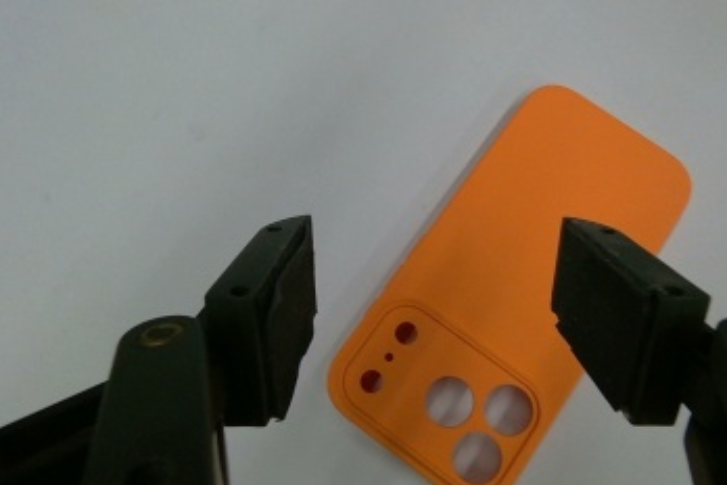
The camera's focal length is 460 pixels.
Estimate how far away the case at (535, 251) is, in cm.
17.6
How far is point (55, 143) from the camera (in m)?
0.186
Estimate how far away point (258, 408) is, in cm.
7.6
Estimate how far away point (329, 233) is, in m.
0.182
